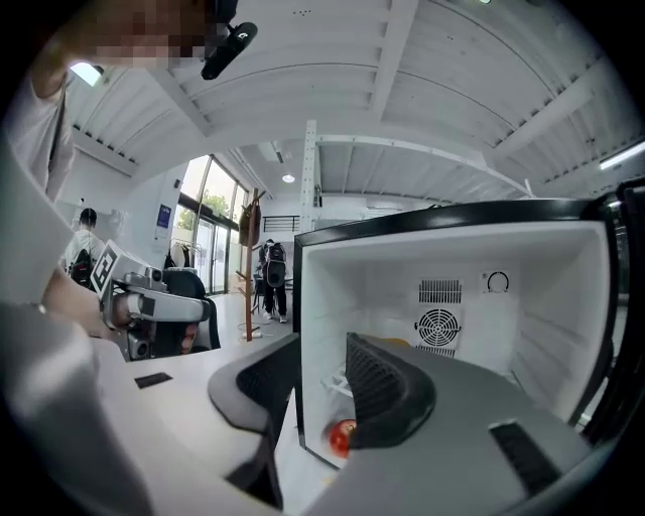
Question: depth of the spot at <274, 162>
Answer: 461.0 cm

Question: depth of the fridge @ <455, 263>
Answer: 24.8 cm

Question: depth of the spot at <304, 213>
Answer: 60.8 cm

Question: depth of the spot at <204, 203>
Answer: 364.8 cm

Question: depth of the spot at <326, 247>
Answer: 20.3 cm

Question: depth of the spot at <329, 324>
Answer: 25.7 cm

